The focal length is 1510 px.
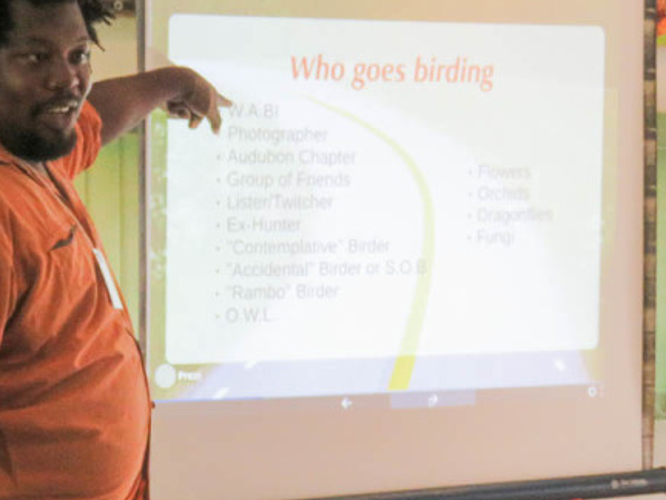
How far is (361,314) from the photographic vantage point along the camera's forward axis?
2.55 meters

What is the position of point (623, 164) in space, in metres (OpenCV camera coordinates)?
(0.53, -0.16, 2.81)

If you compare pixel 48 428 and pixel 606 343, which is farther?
pixel 606 343

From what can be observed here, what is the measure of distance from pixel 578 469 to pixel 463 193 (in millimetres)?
568

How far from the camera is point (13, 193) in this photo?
1740mm

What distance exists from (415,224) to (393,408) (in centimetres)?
32

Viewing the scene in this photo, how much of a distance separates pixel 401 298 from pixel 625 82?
61cm

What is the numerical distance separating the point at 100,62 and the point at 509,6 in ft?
2.61

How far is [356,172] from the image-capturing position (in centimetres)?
254

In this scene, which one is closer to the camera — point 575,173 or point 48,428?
point 48,428

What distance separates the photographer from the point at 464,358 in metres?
2.66

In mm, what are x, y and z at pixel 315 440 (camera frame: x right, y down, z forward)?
(-30, 321, 2551)

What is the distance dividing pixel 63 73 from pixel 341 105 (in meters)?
0.81

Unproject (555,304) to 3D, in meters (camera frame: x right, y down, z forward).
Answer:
(0.40, 0.10, 2.74)

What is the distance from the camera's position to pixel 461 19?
2.64 m

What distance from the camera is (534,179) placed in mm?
2707

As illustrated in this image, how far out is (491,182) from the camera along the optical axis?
2.67 meters

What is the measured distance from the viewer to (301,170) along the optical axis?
98.3 inches

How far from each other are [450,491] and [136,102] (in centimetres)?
91

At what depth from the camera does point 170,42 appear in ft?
7.85

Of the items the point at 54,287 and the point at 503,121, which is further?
the point at 503,121
